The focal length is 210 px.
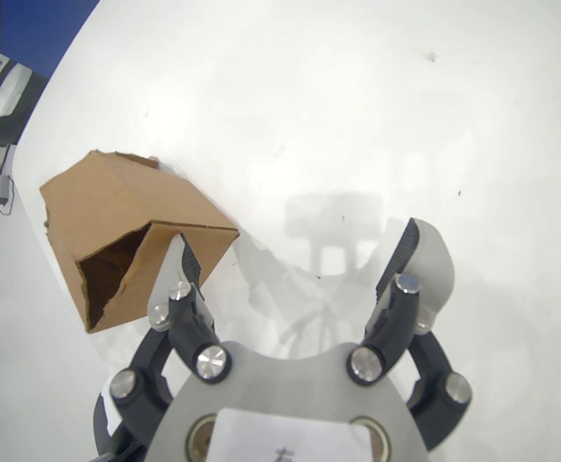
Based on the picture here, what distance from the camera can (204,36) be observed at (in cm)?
22.0

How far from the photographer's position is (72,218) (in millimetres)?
113

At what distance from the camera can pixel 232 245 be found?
0.593 ft

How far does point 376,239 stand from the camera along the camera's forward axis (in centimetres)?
15.1

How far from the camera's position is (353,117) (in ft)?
0.545

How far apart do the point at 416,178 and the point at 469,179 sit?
0.033m

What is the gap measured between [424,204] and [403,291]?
95mm

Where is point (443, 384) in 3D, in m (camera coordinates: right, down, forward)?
(0.048, 0.052, 0.063)

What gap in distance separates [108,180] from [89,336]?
223 millimetres

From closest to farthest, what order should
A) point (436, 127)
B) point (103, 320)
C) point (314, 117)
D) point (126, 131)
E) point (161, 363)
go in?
point (161, 363) → point (103, 320) → point (436, 127) → point (314, 117) → point (126, 131)

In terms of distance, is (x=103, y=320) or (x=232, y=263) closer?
(x=103, y=320)

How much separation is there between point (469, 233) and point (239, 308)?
0.176m

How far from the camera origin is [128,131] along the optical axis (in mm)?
233

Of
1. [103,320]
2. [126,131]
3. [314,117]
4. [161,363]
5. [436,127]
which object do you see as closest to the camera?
[161,363]

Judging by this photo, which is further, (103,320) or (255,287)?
(255,287)

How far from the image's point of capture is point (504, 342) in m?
0.123

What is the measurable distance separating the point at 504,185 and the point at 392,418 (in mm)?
161

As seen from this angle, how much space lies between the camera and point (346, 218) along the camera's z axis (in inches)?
6.23

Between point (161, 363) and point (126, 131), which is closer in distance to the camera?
point (161, 363)

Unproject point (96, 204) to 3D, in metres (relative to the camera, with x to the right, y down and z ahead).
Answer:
(-0.113, -0.009, 0.113)

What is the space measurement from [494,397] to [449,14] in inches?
11.08

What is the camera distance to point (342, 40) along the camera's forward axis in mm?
176

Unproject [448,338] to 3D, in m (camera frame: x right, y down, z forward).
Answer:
(0.102, 0.077, 0.132)
